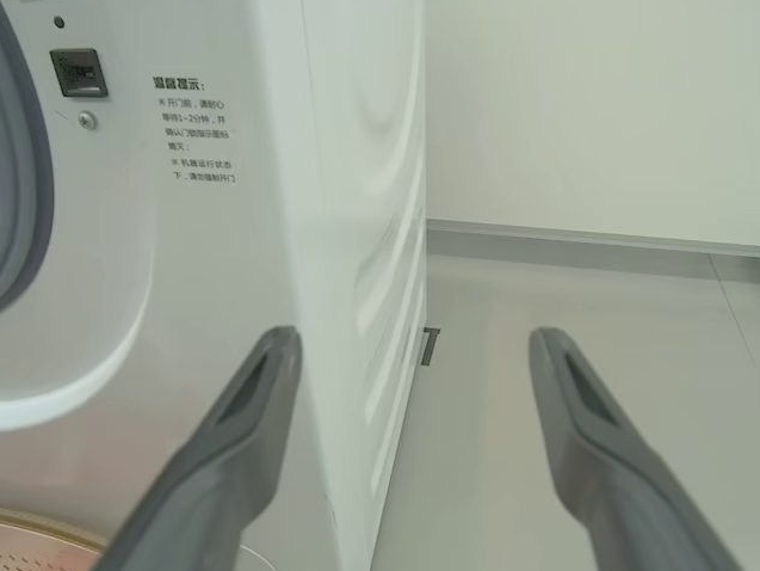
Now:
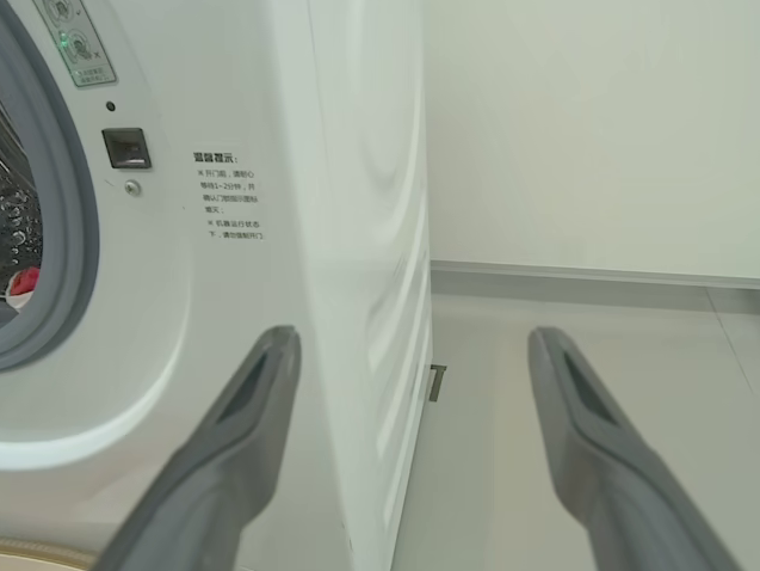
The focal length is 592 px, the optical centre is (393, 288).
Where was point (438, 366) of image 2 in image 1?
[431, 328]
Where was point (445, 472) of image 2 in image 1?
[436, 438]
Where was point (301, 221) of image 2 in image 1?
[279, 162]
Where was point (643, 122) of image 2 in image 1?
[656, 77]
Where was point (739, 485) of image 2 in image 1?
[738, 458]
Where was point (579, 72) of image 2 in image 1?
[591, 20]
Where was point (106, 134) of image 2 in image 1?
[55, 56]
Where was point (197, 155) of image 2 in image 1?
[157, 81]
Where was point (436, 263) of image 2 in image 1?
[431, 222]
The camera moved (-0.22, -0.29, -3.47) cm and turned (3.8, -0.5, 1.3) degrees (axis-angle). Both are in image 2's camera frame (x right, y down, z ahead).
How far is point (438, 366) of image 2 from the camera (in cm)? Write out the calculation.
Match in image 1: (431, 328)
Lens distortion: small
With the camera's turn undone = (431, 328) rotated by (-3.8, 0.5, -1.3) degrees = (438, 367)
Shift in y = 367 - 366 = 1 px, too small to triangulate
Depth by eye ~ 85.6 cm
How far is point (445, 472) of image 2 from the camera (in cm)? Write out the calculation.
Match in image 1: (436, 438)
Lens distortion: small
With the camera's turn undone = (436, 438) rotated by (-3.8, 0.5, -1.3) degrees = (446, 480)
Shift in y = 480 - 472 = 8 px, too small to triangulate
Depth by eye ~ 68.6 cm
